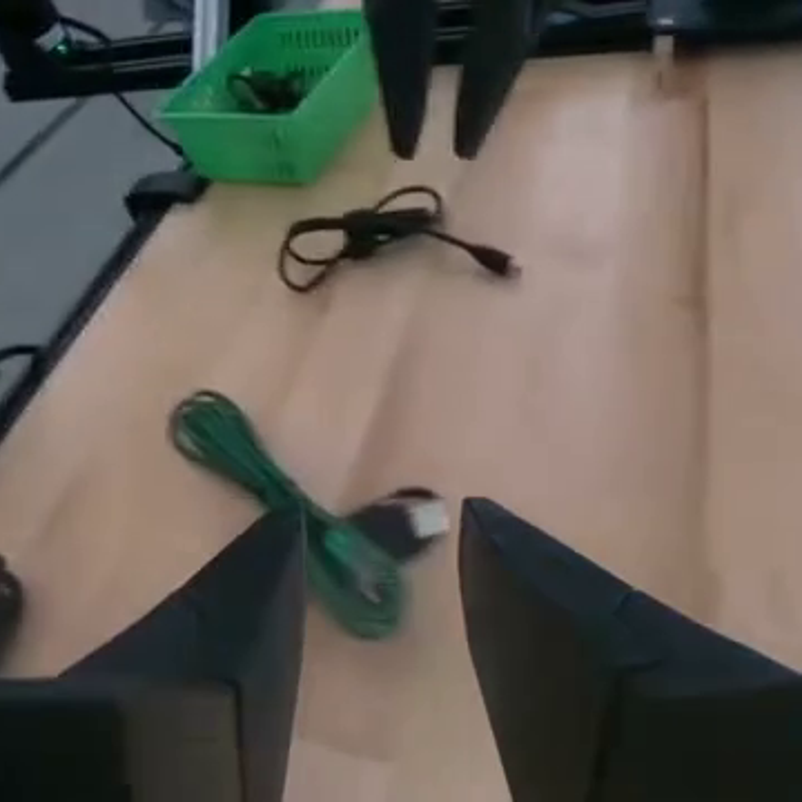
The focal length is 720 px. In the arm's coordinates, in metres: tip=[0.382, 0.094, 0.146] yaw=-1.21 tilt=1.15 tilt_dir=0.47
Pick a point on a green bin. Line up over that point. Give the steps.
Green bin: pixel (252, 148)
Going straight down, the gripper lands: below the picture
Error right in the picture ≈ -0.082 m
Error up in the picture ≈ 0.384 m
Picture right, in the arm's axes = (cos(yaw), sin(yaw)) = (cos(-1.21), sin(-1.21)) = (0.353, -0.936)
Picture up, in the arm's axes = (-sin(yaw), cos(yaw)) = (0.936, 0.353)
Move = error right × picture right + error up × picture up = -0.082 × (0.353, -0.936) + 0.384 × (0.936, 0.353) = (0.330, 0.212) m
New position = tip + move = (0.382, 0.094) + (0.330, 0.212) = (0.712, 0.306) m
Length of the move = √(0.330² + 0.212²) = 0.392 m
Already lined up (within 0.02 m)? 0.392 ≥ 0.02, so no
